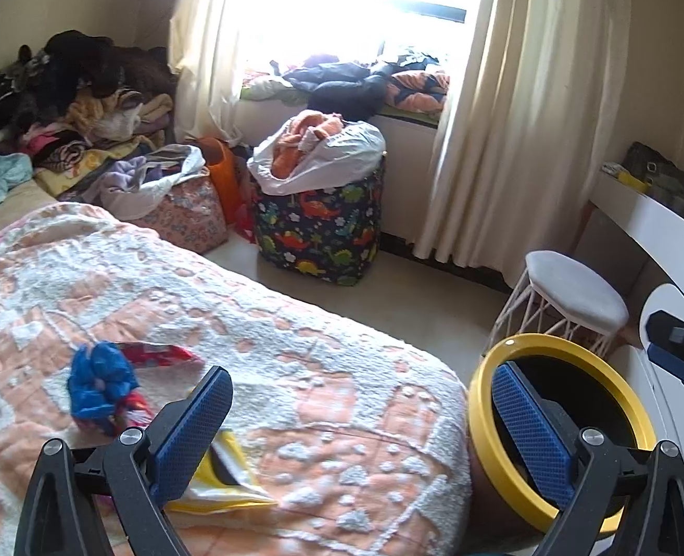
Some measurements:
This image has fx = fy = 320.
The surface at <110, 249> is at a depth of 404 millimetres.
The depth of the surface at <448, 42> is 1533 millimetres.
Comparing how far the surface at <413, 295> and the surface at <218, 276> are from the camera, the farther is the surface at <413, 295>.
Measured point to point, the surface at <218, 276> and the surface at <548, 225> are 1200 millimetres apart.
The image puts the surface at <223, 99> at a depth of 1354 millimetres.
